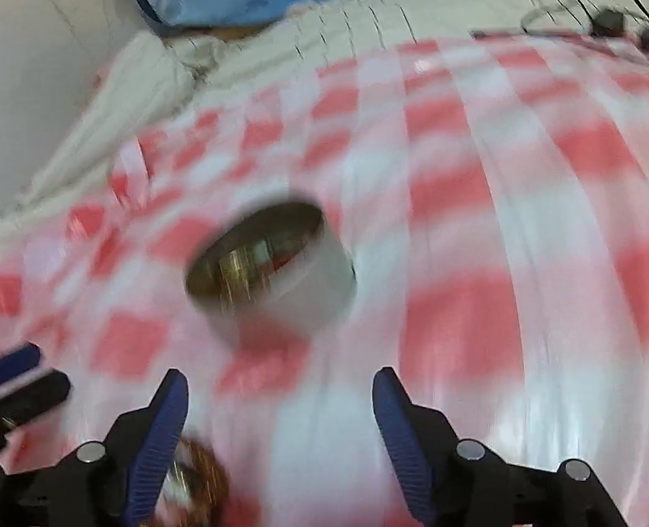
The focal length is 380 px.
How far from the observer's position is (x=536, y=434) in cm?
12.3

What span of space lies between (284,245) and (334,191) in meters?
0.069

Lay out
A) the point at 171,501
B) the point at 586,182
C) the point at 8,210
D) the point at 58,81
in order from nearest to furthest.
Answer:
the point at 171,501
the point at 586,182
the point at 8,210
the point at 58,81

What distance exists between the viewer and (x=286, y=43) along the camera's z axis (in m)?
0.699

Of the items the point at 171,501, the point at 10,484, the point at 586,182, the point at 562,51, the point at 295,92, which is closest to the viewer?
the point at 10,484

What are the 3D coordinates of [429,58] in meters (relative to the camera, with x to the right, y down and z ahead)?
(0.139, -0.258, 0.423)

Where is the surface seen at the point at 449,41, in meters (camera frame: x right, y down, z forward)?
(0.180, -0.306, 0.445)

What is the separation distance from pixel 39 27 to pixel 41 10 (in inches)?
3.15

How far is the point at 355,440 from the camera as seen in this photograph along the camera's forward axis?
0.510 ft

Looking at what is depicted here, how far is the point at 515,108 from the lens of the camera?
28.0cm

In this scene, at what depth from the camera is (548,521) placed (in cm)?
5.8

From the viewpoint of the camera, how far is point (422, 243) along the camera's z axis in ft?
0.732

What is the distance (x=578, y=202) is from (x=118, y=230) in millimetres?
440

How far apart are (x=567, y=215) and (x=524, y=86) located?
202 millimetres

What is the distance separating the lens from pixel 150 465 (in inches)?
2.88

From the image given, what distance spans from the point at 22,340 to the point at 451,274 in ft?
1.359

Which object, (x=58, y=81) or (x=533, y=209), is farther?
(x=58, y=81)

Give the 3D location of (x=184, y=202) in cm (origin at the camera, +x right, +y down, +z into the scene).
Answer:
(-15.3, -6.9, 40.0)

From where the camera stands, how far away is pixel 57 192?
56.3 cm

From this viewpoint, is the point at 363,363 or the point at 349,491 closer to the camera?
the point at 349,491

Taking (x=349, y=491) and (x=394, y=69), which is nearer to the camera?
(x=349, y=491)

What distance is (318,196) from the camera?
1.030 ft

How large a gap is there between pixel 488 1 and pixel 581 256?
23.33 inches
